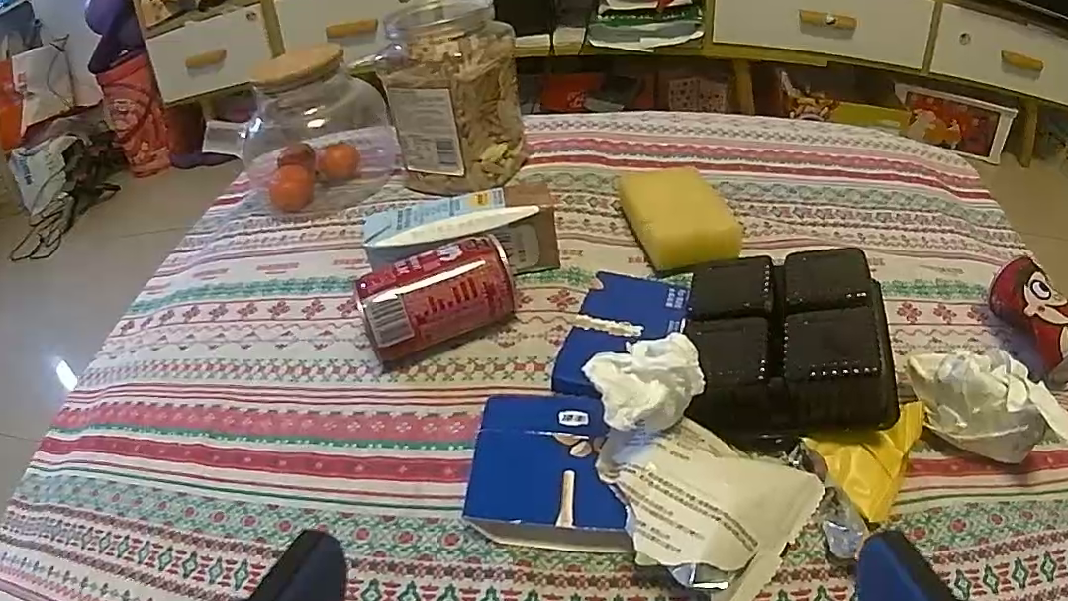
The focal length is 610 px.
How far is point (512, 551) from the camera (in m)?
0.253
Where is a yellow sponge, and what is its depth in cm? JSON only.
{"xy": [677, 214], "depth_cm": 38.8}
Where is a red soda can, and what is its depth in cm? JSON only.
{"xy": [452, 289], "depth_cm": 31.6}
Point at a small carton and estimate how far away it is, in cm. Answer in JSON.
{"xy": [518, 214], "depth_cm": 34.9}
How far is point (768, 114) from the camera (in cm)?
118.5
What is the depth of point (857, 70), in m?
1.135
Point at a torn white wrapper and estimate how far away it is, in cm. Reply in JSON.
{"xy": [700, 504], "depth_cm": 23.7}
